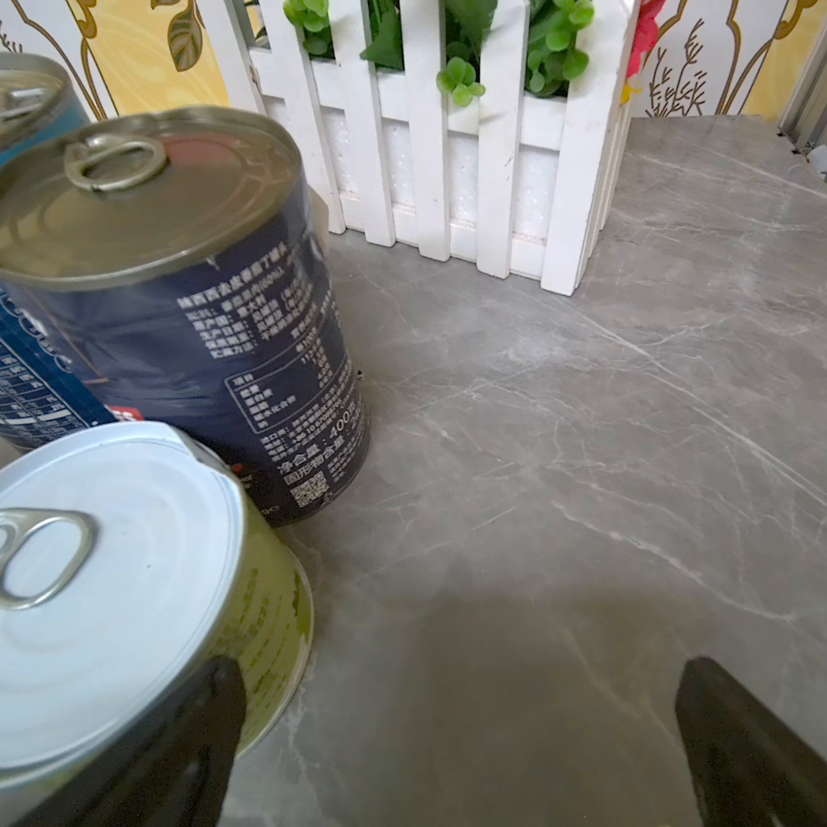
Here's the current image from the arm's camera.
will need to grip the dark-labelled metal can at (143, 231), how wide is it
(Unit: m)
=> About 0.075 meters across.
